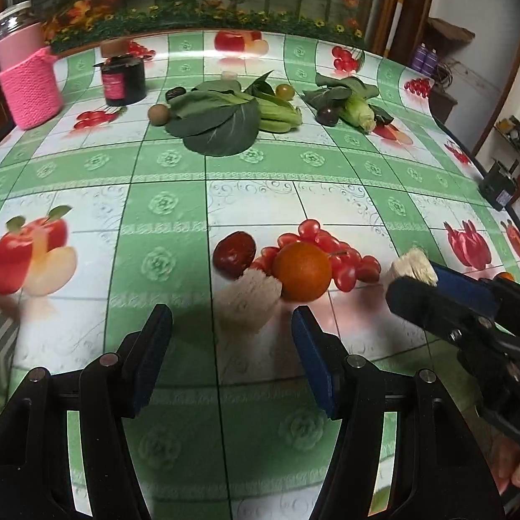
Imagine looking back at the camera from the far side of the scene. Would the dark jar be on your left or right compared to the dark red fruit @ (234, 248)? right
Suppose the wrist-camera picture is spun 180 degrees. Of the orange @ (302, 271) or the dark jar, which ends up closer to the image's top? the orange
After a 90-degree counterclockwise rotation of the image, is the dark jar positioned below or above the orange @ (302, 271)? below
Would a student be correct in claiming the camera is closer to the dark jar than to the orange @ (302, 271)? no
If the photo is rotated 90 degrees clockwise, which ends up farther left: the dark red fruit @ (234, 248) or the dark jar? the dark red fruit
